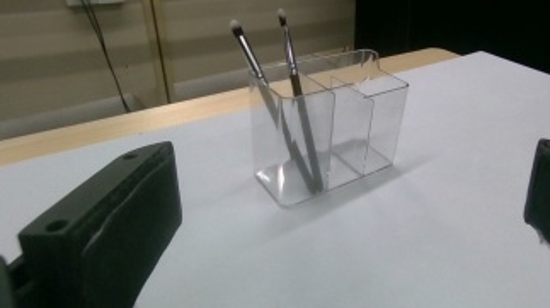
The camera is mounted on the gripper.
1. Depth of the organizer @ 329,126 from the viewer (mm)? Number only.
285
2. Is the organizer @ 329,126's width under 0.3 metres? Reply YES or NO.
YES
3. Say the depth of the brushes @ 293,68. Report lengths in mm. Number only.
305
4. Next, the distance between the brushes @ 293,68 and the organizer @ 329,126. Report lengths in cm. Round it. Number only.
6
